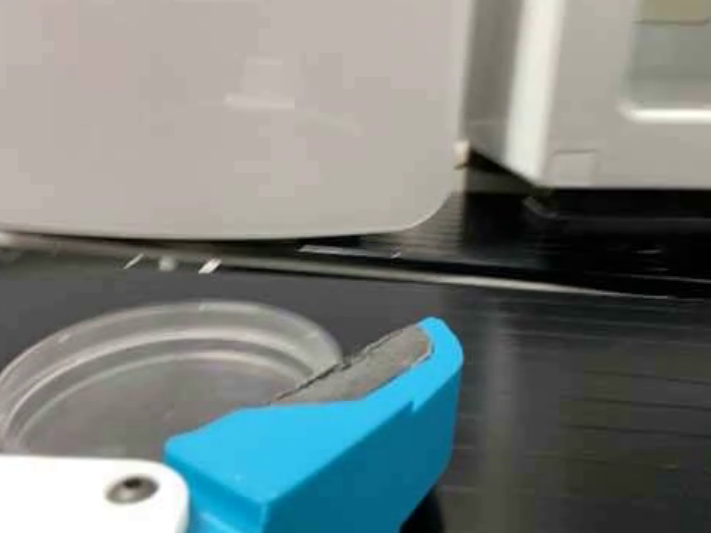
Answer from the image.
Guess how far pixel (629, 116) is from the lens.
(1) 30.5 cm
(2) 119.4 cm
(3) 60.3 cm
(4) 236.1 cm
1
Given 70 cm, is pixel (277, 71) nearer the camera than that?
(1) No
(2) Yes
2
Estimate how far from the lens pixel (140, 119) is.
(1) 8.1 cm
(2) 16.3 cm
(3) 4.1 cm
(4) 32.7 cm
4
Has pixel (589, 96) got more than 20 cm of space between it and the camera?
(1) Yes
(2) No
1
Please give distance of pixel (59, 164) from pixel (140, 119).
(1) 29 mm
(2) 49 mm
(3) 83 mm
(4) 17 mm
2
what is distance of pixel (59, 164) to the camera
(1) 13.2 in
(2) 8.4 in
1
